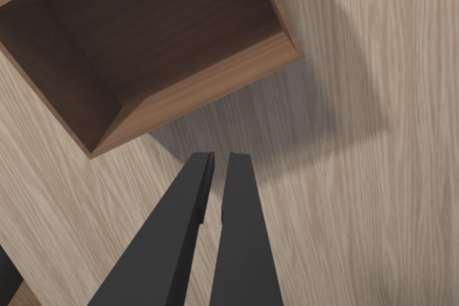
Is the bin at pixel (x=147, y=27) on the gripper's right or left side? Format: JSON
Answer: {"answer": "left"}
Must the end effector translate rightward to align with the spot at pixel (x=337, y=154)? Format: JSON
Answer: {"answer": true}
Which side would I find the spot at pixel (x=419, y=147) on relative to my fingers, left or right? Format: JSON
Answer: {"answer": "right"}
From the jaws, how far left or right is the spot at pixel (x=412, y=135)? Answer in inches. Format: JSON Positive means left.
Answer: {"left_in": -5.7}
